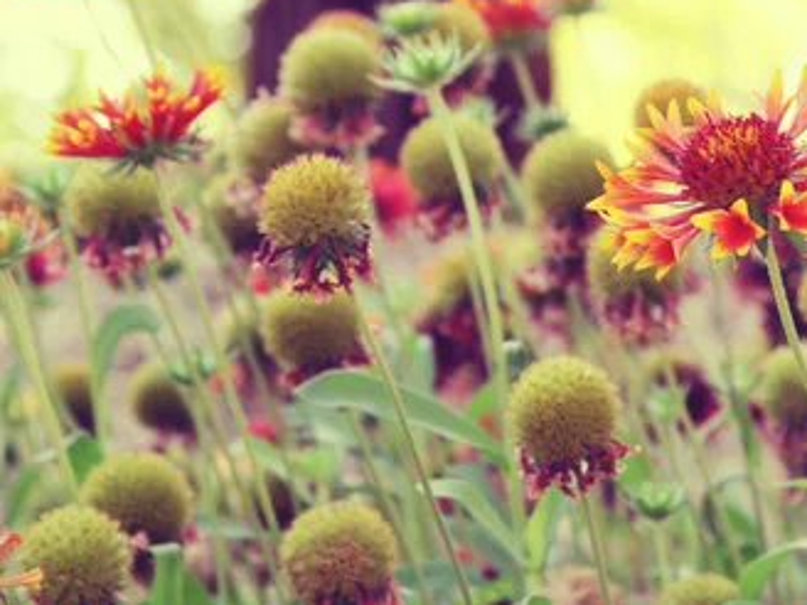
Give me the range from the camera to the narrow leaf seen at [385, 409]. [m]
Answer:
0.612 meters
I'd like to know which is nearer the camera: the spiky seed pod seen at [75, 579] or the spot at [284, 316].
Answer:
the spiky seed pod seen at [75, 579]
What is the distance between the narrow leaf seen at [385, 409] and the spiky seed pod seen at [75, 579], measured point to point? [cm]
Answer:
8.3 centimeters
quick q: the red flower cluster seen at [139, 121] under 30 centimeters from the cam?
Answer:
nope
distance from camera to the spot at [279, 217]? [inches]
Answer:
22.2 inches
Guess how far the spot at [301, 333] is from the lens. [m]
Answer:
0.669 meters
